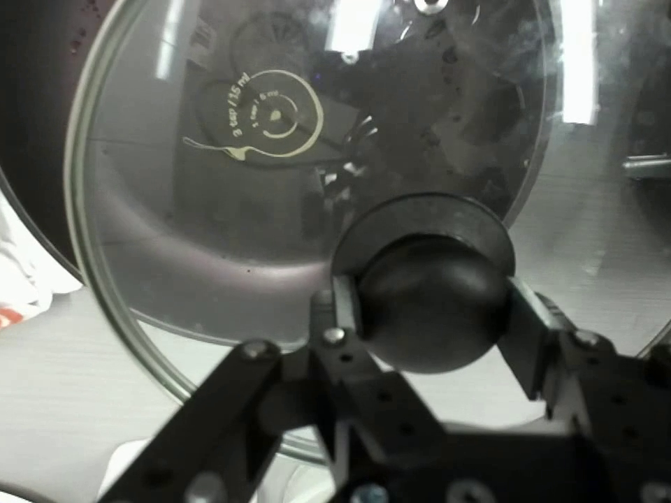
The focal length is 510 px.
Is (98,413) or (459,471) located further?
(98,413)

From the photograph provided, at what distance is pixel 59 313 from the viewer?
0.433 meters

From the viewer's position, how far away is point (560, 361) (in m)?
0.121

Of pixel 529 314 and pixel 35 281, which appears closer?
pixel 529 314

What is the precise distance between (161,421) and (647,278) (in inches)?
18.28

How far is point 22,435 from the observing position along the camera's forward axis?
0.514 m

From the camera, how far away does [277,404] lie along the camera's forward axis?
113 millimetres

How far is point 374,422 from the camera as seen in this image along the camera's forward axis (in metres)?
0.090

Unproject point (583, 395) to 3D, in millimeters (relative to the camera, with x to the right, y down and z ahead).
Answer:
(47, 28, 98)

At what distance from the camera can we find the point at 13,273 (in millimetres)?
365

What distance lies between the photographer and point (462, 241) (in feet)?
0.521

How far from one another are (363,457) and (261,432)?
0.028 metres

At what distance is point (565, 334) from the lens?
12.9cm

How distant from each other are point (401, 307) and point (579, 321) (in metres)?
0.363

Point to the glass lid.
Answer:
(414,154)

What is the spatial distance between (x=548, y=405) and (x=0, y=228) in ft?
1.190

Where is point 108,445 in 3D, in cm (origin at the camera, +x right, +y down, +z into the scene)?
(-23.3, 20.0, 52.6)

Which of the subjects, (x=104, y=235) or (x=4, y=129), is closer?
(x=104, y=235)
